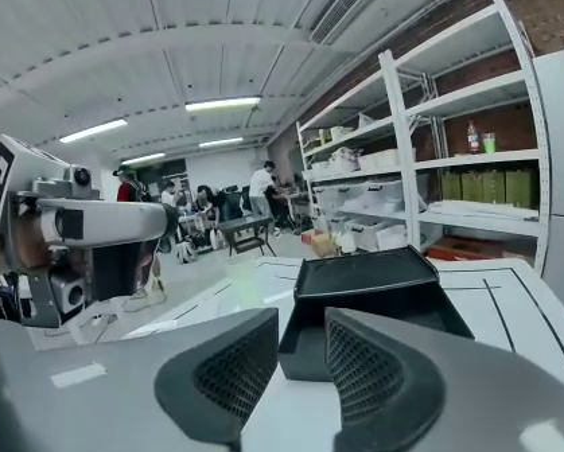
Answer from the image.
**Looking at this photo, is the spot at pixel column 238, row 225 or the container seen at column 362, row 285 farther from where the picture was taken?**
the spot at pixel column 238, row 225

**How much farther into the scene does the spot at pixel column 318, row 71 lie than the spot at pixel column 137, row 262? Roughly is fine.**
2.8 meters

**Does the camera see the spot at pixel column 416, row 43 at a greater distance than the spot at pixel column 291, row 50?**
no

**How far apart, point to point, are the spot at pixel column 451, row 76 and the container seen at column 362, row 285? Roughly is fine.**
2.2 meters

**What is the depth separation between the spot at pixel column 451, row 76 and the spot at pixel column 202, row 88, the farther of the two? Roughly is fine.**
1.7 meters

